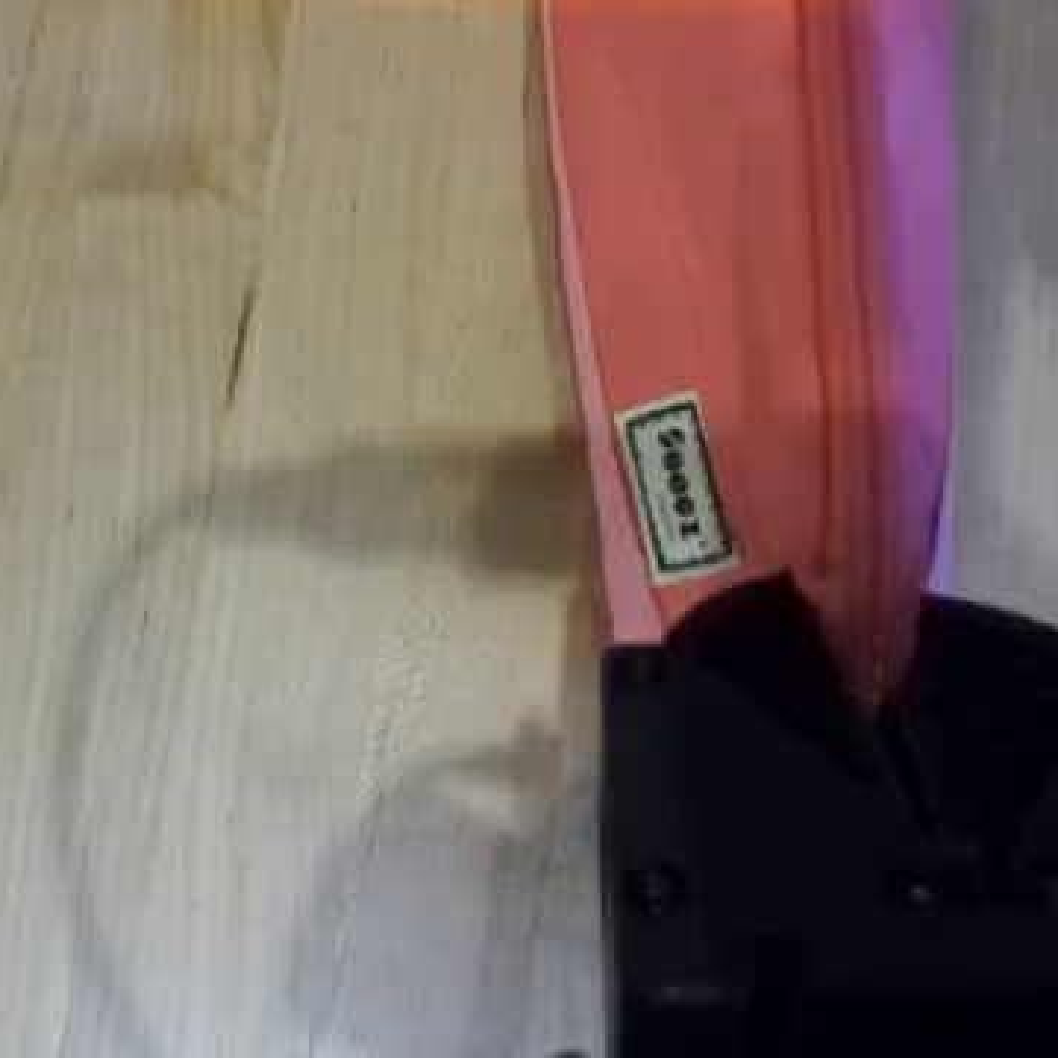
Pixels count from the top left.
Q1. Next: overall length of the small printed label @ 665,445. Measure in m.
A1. 0.036 metres

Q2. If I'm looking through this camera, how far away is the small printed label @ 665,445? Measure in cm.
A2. 21.4 centimetres

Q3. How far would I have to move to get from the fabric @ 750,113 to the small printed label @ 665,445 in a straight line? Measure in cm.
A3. 6.4 centimetres

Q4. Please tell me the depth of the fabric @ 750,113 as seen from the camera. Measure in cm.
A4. 19.7 centimetres

